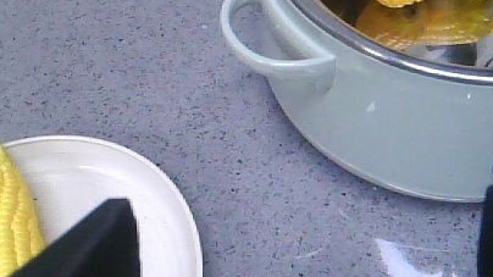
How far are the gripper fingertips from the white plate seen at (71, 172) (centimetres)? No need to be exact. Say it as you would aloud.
Thirty centimetres

